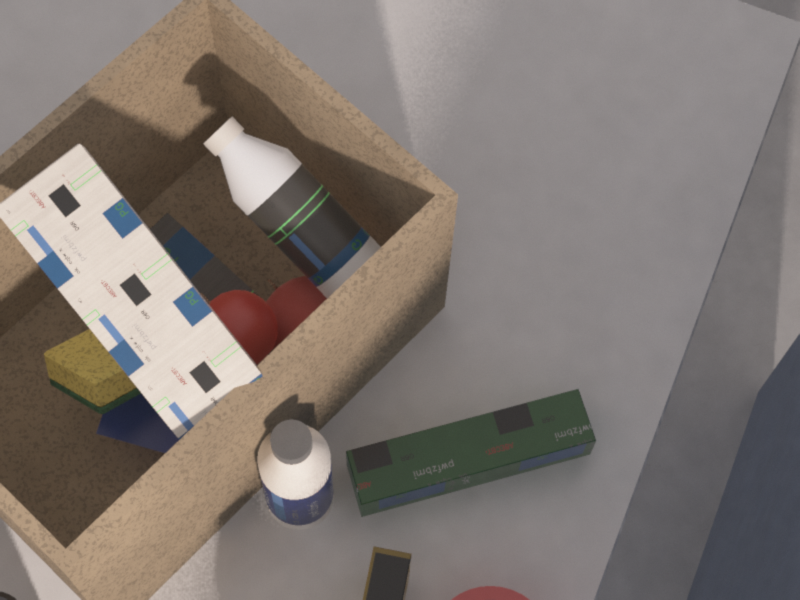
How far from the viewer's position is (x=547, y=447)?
1.269 m

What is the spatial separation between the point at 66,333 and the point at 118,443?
0.108 meters

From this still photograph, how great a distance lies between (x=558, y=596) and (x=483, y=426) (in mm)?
147

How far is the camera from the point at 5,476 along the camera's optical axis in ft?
4.235

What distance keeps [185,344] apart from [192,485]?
0.112 meters

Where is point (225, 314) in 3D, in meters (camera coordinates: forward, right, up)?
(1.190, -0.130, -0.011)

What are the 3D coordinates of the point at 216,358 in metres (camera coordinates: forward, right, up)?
(1.091, -0.125, -0.040)

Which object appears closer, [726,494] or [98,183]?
[98,183]

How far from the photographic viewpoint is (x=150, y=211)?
138.1cm

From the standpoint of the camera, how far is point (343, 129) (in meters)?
1.194

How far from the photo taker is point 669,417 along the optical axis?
7.444 ft

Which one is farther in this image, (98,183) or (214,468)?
(214,468)

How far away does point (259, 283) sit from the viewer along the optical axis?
4.454 ft

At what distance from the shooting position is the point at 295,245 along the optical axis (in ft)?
3.939

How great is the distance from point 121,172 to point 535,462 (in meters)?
0.409

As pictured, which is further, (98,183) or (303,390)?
(303,390)

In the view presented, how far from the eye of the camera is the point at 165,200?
4.544 feet

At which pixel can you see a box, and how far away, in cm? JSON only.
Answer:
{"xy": [470, 452], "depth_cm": 126.7}
